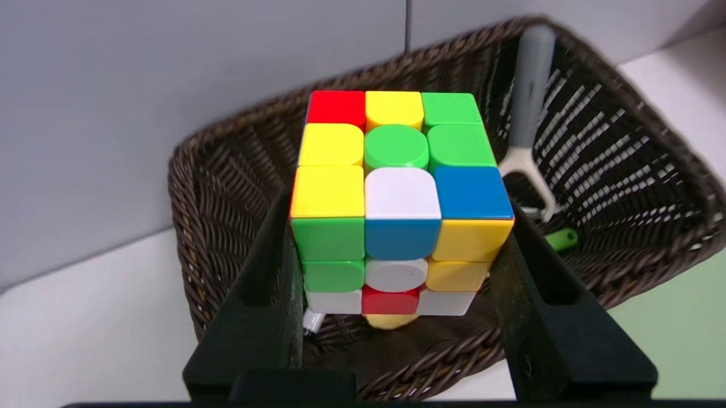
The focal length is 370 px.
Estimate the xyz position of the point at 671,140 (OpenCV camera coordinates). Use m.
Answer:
(0.186, -0.037, 0.217)

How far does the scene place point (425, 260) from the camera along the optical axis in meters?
0.103

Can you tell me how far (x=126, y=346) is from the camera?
0.957 feet

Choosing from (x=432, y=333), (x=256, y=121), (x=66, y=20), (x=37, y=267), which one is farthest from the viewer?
(x=37, y=267)

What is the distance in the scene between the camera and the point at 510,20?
267 mm

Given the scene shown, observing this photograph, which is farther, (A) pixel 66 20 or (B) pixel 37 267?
(B) pixel 37 267

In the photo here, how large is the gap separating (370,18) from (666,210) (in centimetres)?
21.8

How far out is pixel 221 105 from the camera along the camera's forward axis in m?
0.244

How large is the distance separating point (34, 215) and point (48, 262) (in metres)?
0.073

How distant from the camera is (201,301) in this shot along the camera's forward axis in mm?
196

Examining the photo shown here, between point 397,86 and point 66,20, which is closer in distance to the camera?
point 66,20

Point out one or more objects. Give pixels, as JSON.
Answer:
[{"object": "spork", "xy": [560, 239]}]

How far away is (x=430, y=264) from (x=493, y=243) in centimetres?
1.9

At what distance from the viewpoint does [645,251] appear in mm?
200

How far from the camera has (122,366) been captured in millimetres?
285

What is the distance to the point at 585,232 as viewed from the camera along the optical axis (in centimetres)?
28.0

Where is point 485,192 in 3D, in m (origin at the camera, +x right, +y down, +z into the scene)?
(0.032, -0.002, 0.094)

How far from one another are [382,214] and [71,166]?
0.818ft
